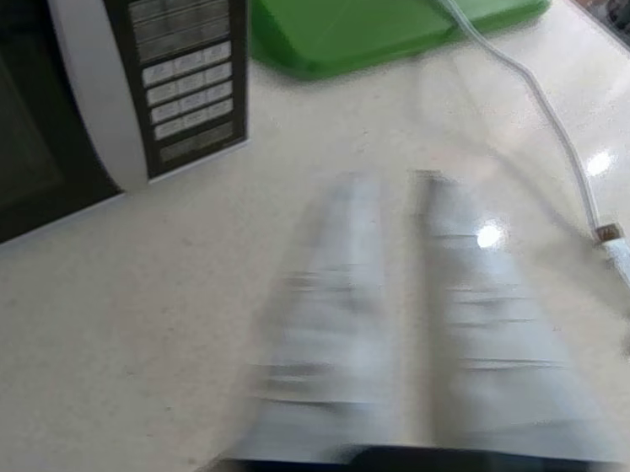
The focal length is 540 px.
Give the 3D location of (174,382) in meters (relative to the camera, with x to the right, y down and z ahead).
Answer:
(-0.102, 0.106, 0.403)

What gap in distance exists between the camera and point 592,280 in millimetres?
512

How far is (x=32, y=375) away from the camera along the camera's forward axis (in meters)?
0.396

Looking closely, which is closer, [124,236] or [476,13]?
[124,236]

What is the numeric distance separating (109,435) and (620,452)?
0.399m

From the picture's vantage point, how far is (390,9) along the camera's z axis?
63.2 cm

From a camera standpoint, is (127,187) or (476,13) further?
(476,13)

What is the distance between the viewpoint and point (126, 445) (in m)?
0.382

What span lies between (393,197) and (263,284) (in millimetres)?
161

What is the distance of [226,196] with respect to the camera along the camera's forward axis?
471 millimetres

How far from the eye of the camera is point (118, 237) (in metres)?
0.445

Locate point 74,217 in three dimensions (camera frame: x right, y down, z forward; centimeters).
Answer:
(-19.4, -1.6, 44.8)

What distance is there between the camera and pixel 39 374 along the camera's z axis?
1.301 ft

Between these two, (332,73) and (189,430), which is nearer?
(189,430)

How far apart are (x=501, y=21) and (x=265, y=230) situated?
425 millimetres

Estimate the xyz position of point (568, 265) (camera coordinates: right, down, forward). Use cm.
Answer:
(24.5, 2.9, 51.5)

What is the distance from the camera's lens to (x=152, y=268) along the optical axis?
1.433ft

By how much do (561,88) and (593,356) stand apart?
31.4 cm

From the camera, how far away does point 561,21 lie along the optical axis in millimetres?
668

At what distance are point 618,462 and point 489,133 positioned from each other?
0.328m

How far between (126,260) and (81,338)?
67mm
